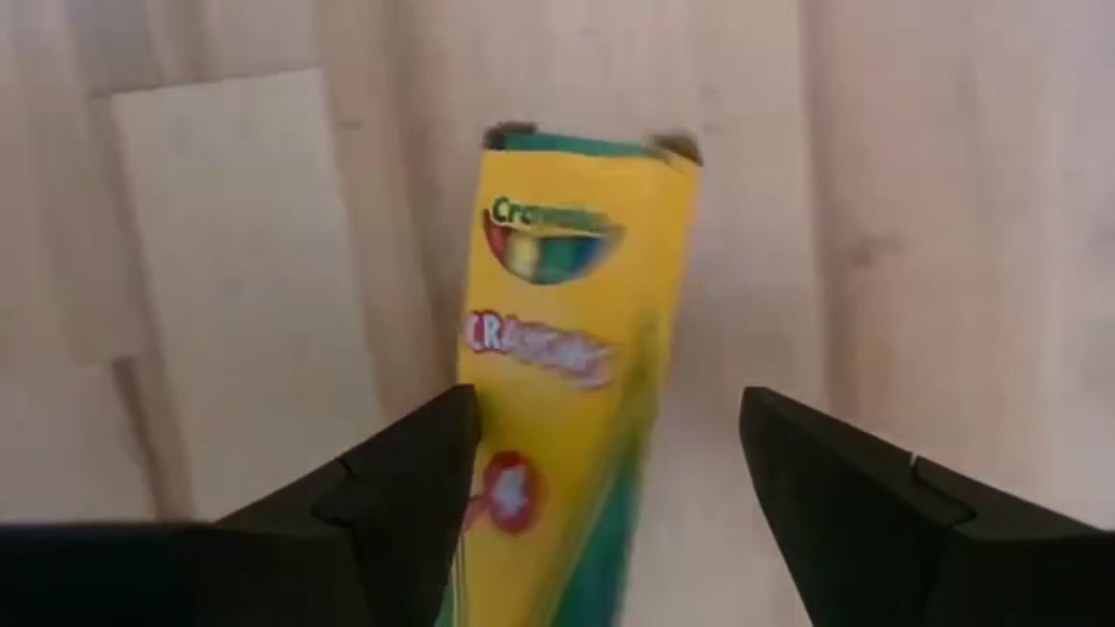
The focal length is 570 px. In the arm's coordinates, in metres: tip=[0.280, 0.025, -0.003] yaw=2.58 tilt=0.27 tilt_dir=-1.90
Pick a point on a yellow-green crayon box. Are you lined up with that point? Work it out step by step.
Yellow-green crayon box: pixel (558, 331)
Where the gripper would land: (614, 417)
Offset right in the image ≈ -0.010 m
Offset up in the image ≈ 0.017 m
Image right, in the arm's axes = (cos(yaw), sin(yaw)) = (cos(2.58), sin(2.58)) = (-0.846, 0.533)
Image up, in the arm's axes = (-sin(yaw), cos(yaw)) = (-0.533, -0.846)
Move = offset right × image right + offset up × image up = -0.010 × (-0.846, 0.533) + 0.017 × (-0.533, -0.846) = (-0.001, -0.020) m
New position = tip + move = (0.280, 0.025) + (-0.001, -0.020) = (0.279, 0.005) m
Length of the move = √((-0.001)² + (-0.020)²) = 0.02002 m
Lined up (within 0.02 m)? 0.02002 ≥ 0.02, so no
